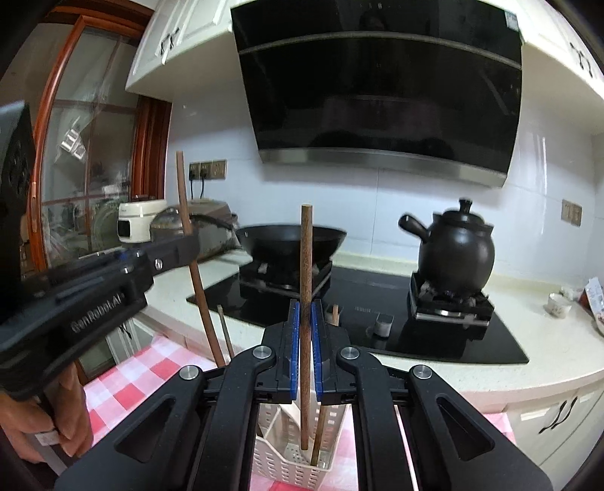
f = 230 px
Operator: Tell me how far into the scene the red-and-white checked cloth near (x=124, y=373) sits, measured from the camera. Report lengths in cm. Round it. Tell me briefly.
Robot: Around 33 cm.
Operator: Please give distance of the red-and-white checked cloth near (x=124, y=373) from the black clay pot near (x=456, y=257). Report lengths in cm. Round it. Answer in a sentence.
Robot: I'd say 77 cm.
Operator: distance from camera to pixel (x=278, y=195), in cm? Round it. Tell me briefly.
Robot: Somewhere near 94 cm.
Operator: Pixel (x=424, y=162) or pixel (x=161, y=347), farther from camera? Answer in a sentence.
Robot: The more distant is pixel (x=424, y=162).
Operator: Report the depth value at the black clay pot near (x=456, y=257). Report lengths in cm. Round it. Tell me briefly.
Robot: Estimated at 43 cm.
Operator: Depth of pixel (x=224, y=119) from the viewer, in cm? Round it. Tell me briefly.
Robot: 96 cm.
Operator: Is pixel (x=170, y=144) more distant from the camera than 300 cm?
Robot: No
